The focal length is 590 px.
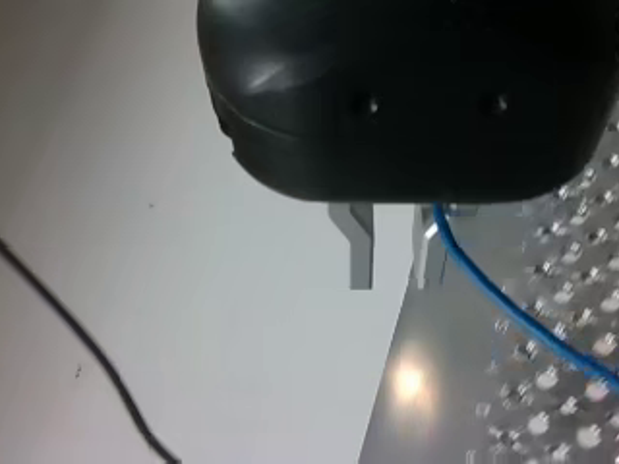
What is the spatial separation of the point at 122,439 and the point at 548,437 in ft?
3.40

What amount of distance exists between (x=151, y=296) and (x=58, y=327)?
0.29 m

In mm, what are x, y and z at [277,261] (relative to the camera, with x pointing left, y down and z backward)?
(59, 55, -1087)

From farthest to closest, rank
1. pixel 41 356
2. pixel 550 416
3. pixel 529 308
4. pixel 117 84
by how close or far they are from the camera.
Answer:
pixel 117 84 → pixel 41 356 → pixel 529 308 → pixel 550 416

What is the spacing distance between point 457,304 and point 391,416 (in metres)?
0.06

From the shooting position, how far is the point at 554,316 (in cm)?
25.5

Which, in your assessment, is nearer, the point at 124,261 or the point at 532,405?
the point at 532,405

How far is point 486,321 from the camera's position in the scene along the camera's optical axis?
10.48 inches

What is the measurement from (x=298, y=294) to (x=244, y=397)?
197 millimetres

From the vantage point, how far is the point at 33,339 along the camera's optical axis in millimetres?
1347

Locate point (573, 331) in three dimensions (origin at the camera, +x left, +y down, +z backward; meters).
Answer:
(-0.115, 0.043, -0.249)

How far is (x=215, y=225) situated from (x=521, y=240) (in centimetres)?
95.2

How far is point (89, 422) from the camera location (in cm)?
117.6

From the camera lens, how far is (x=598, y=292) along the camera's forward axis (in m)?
0.25

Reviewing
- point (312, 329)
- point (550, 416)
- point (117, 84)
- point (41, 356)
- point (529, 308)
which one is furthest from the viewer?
point (117, 84)

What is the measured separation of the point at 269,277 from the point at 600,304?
855 millimetres

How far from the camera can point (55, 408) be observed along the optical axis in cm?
123.2

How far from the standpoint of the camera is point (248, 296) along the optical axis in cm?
108.4

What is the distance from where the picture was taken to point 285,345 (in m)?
1.01

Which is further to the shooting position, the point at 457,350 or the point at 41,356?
the point at 41,356

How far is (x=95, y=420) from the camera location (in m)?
1.17

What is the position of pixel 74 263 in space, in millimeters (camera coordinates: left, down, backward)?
(503, 69, -1306)

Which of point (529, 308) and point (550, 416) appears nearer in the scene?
point (550, 416)
